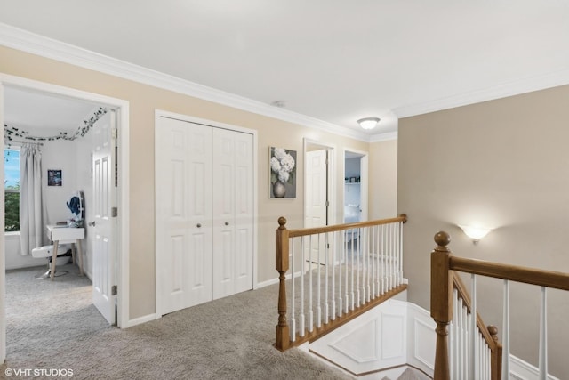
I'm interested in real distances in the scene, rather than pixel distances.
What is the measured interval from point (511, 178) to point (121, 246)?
13.1 feet

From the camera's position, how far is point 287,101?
3.48 m

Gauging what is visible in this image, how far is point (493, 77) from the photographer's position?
2.78 metres

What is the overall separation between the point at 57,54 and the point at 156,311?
235 cm

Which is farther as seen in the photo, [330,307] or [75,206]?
[75,206]

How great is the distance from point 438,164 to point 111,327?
401 cm

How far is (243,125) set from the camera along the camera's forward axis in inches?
134

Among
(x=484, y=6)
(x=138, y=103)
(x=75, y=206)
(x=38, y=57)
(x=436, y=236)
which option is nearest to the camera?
(x=436, y=236)

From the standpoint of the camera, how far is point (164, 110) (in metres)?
2.75

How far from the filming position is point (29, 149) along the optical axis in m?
4.73

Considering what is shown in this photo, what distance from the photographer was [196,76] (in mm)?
2727

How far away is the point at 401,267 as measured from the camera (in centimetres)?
377

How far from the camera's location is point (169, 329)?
8.05ft

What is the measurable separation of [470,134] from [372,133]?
207cm

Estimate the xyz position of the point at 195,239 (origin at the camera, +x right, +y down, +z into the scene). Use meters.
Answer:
(-0.96, 0.54, 2.96)

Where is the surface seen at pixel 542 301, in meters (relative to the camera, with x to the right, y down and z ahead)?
(1.02, 0.44, 1.08)

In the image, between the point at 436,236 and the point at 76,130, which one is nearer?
the point at 436,236

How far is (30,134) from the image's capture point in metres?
4.73

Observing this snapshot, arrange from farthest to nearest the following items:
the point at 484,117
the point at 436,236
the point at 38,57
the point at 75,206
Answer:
1. the point at 75,206
2. the point at 484,117
3. the point at 38,57
4. the point at 436,236

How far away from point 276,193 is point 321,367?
221 cm

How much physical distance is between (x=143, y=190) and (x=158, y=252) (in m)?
0.62

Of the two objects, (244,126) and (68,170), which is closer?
(244,126)

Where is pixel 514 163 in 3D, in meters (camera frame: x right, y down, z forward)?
(2.46, -0.29, 2.93)
